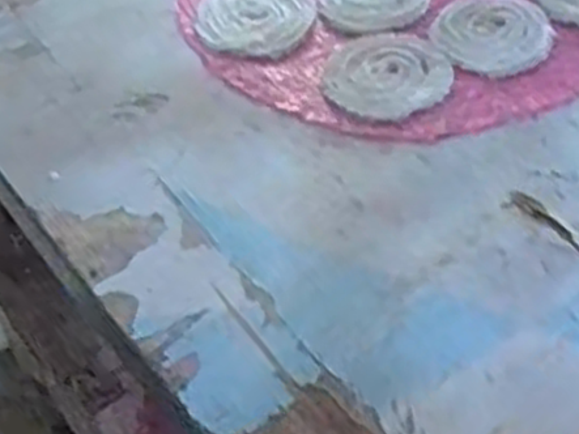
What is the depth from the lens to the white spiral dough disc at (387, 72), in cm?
65.4
